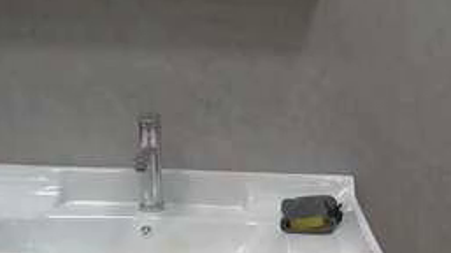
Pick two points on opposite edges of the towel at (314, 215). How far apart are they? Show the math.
Physical size ≈ 11.4 cm
Edges: (281, 215), (343, 215)
Size in pixels = 343 - 281 = 62 px
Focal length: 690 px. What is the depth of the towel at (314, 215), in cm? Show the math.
Depth = focal length * physical size / size in pixels = 690 * 11.4 / 62 = 126.9 cm
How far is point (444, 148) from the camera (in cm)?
143.9
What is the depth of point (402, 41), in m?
1.381
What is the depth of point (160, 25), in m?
1.343
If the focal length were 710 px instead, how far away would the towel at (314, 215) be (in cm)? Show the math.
Depth = focal length * physical size / size in pixels = 710 * 11.4 / 62 = 130.5 cm
